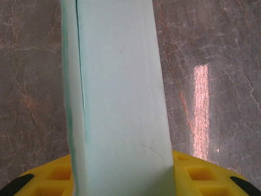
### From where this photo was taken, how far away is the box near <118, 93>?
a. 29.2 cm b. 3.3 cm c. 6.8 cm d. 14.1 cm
c.

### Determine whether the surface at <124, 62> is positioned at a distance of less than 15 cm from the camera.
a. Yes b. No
a.

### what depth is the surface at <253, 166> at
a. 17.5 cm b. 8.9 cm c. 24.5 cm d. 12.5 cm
a.

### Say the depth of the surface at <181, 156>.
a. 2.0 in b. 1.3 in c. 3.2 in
c.

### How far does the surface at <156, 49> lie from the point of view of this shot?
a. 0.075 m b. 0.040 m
a.

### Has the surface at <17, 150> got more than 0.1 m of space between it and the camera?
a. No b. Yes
b.

